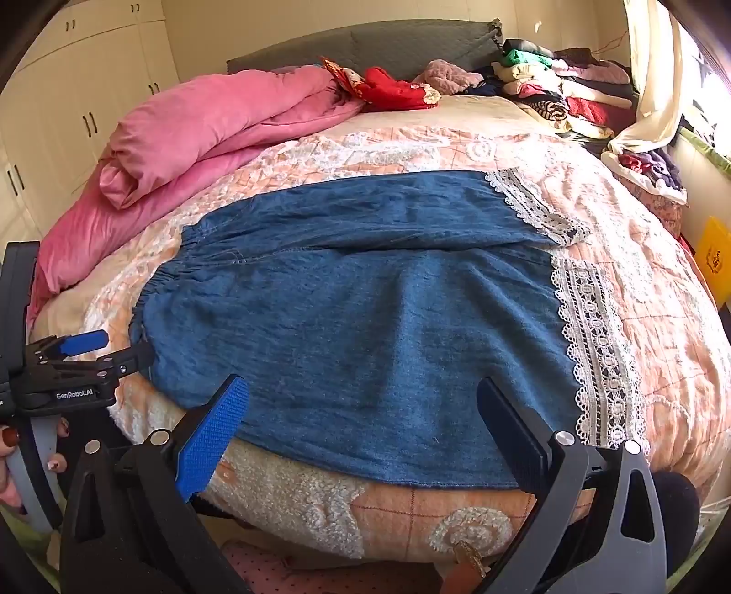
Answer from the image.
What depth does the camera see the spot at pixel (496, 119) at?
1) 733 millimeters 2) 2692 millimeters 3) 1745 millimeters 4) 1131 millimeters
1
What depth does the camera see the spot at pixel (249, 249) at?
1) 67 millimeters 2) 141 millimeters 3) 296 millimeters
3
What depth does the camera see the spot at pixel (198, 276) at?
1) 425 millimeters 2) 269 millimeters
2
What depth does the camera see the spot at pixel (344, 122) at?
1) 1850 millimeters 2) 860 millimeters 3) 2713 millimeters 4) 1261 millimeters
2
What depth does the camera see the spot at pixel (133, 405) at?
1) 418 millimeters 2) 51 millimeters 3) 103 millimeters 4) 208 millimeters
4
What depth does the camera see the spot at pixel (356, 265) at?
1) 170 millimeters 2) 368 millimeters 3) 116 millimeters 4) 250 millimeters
4
